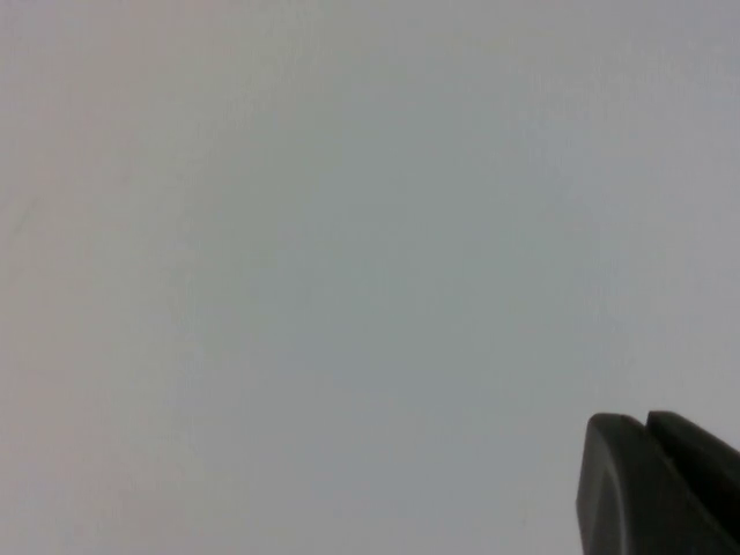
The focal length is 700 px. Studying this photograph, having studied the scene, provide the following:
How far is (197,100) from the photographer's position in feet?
1.159

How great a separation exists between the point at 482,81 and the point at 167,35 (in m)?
0.160

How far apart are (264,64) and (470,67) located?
10.2 centimetres

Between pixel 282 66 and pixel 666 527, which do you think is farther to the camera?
pixel 282 66

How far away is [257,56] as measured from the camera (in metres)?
0.352

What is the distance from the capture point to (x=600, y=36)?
0.342 metres

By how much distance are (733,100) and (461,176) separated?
13.4 centimetres

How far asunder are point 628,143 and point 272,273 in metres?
0.186

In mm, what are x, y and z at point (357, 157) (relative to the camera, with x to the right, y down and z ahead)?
(-4, -65, 348)

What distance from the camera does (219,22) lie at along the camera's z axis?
353mm

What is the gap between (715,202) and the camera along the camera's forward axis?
13.34 inches

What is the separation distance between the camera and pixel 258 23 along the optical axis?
0.352m

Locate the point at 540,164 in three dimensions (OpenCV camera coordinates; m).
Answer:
(0.086, -0.060, 0.343)

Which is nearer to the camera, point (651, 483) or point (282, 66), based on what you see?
point (651, 483)

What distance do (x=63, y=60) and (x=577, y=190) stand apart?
266 millimetres

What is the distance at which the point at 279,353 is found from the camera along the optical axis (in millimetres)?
351

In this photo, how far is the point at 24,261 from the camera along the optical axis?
1.182 ft

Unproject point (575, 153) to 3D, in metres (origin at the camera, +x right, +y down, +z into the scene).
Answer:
(0.102, -0.065, 0.342)

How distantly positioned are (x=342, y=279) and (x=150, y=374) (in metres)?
0.109

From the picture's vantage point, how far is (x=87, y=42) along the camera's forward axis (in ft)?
1.170
